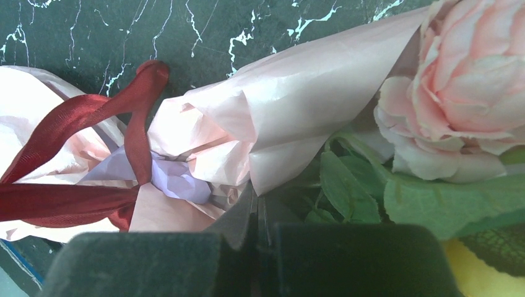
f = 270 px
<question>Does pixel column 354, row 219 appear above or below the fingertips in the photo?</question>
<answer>below</answer>
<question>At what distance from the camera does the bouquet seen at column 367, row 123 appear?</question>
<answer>87mm</answer>
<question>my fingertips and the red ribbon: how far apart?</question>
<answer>103mm</answer>
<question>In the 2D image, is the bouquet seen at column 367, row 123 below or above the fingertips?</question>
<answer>above</answer>
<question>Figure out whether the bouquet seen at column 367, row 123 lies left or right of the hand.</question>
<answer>right</answer>
